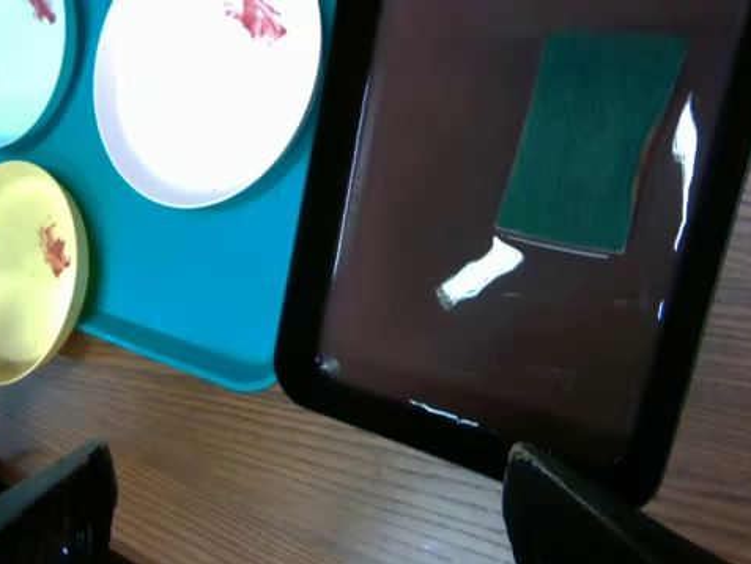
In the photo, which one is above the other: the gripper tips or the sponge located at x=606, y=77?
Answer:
the sponge located at x=606, y=77
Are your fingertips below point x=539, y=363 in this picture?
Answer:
yes
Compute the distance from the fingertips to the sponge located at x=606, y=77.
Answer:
216 millimetres
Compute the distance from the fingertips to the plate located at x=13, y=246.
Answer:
441 millimetres
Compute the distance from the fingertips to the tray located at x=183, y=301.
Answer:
288 millimetres
